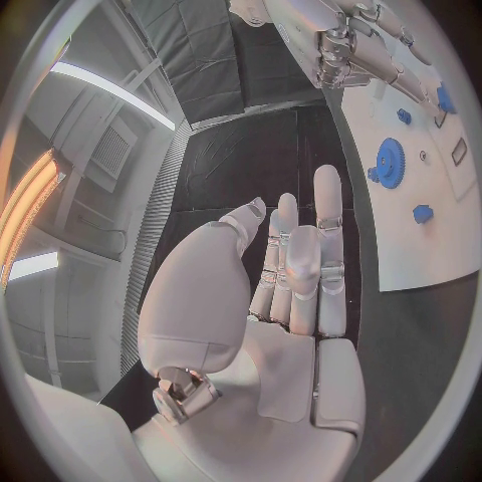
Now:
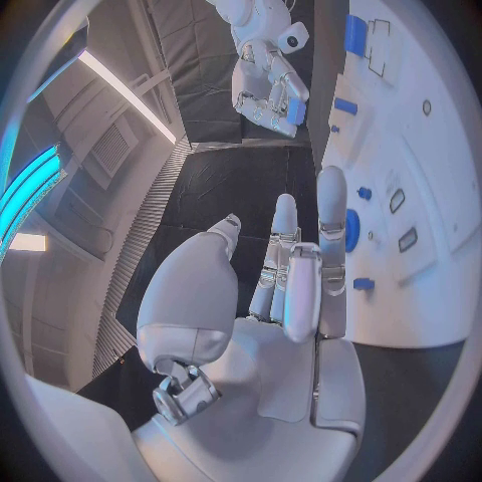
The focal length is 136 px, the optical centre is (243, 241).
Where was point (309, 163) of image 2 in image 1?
[321, 120]
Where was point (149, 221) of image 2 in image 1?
[159, 212]
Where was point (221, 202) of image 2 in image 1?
[231, 175]
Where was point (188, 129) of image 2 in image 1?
[186, 110]
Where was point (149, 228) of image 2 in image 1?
[160, 219]
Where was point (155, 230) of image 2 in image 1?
[166, 219]
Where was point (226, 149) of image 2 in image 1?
[229, 121]
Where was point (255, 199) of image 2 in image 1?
[267, 165]
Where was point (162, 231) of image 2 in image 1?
[173, 218]
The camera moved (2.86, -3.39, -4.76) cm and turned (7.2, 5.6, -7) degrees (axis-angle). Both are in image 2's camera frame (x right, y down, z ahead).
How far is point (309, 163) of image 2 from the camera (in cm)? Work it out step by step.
Same point in image 1: (321, 120)
Lens distortion: too large to triangulate
Depth: about 93.3 cm
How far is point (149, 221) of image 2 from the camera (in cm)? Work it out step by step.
Same point in image 1: (159, 212)
Lens distortion: too large to triangulate
Depth: about 115.8 cm
